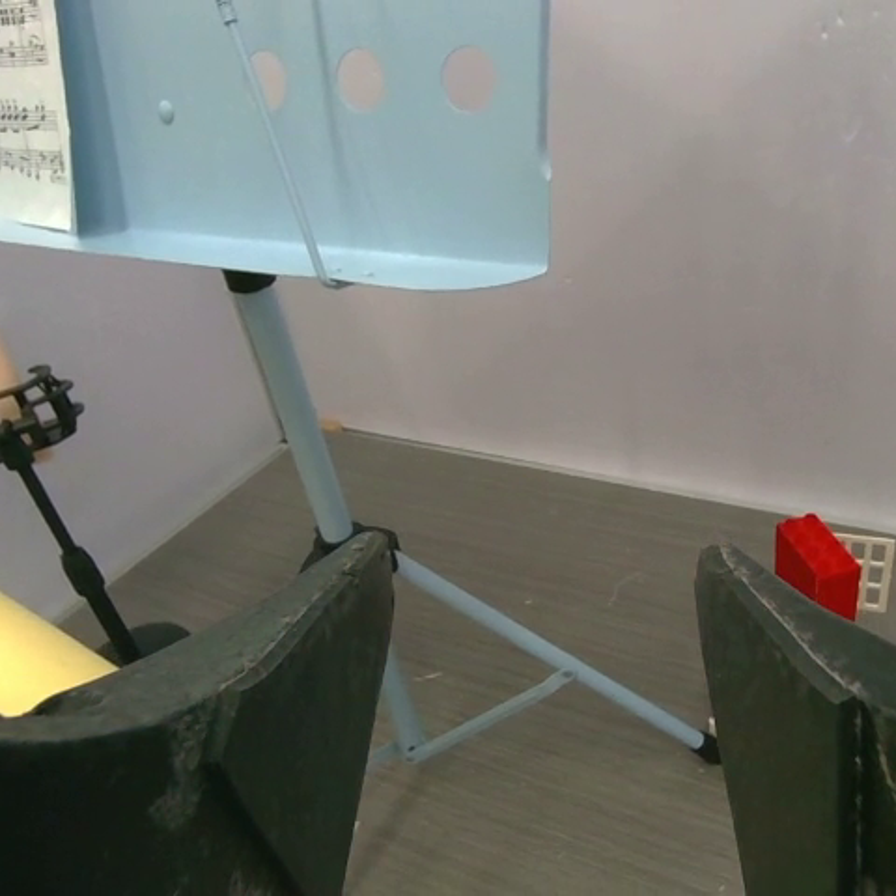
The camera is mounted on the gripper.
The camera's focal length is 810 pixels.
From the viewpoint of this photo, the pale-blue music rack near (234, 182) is 31.6 centimeters away.
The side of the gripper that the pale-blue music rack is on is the left.
